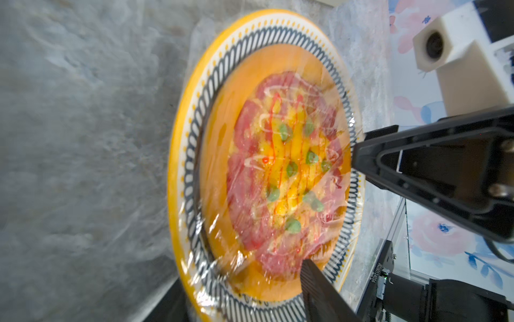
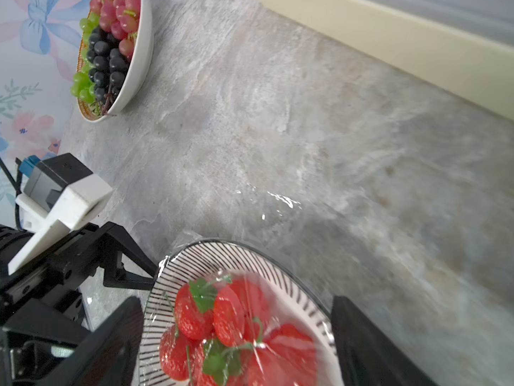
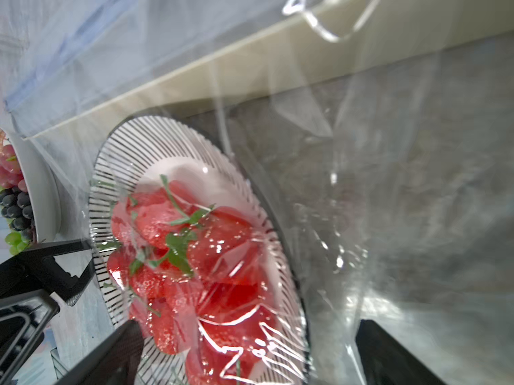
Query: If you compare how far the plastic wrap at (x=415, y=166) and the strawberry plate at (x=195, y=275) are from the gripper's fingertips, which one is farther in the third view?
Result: plastic wrap
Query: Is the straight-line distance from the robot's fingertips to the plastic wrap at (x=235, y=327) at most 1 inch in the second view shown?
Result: No.
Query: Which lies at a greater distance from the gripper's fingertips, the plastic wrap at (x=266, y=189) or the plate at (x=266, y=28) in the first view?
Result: plate
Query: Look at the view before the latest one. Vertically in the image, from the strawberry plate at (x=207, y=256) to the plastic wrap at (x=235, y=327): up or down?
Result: down
